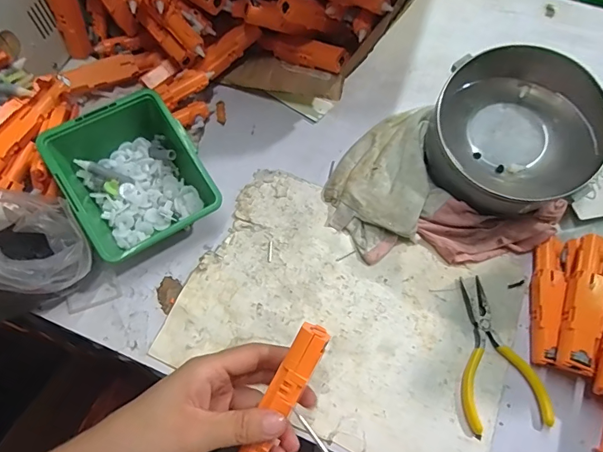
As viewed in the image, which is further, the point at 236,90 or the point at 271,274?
the point at 236,90

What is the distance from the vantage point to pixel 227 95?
457 mm

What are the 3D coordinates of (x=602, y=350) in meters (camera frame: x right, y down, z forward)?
(0.236, 0.098, 0.334)

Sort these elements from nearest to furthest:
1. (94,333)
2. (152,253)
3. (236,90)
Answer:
1. (94,333)
2. (152,253)
3. (236,90)

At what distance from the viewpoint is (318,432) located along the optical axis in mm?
318

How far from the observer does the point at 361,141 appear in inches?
17.10

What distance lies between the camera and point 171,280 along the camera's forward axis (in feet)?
1.19

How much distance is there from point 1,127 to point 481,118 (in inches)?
17.02

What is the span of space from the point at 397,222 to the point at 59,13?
0.38 metres

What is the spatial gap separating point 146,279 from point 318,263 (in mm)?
154

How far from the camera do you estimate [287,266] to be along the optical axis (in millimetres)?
375

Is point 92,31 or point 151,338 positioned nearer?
point 151,338

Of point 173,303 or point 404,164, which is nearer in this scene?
point 173,303

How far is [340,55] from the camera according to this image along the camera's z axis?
1.368ft

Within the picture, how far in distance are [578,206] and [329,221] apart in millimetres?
235

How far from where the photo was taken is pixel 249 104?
0.45 m

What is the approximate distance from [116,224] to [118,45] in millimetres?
204

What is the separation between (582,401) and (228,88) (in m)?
0.44

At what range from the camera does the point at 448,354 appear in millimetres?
353

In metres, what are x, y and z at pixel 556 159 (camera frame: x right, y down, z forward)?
(0.226, -0.059, 0.386)

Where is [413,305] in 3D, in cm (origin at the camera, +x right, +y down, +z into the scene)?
(9.8, 7.1, 37.0)

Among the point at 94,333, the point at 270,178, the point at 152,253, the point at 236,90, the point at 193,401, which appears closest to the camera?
the point at 193,401

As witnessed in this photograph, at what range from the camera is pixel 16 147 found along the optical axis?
1.174 feet
